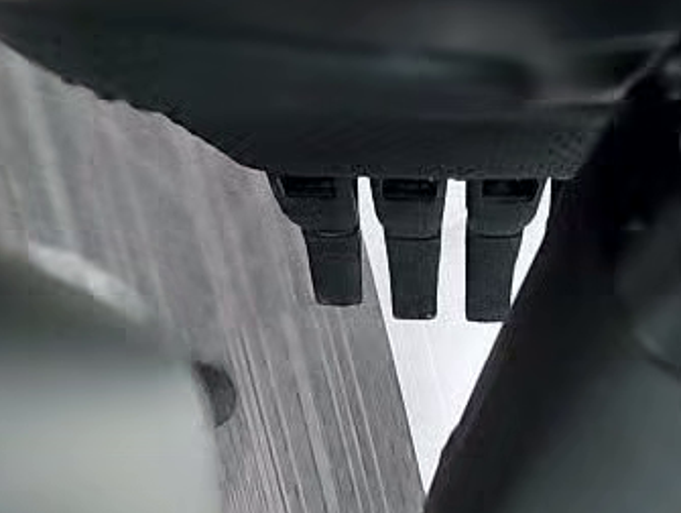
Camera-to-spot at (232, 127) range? 77mm.
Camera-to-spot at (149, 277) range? 633mm.
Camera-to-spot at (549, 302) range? 48mm.
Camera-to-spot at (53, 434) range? 123mm.
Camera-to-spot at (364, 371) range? 666mm.
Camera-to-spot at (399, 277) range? 147mm.
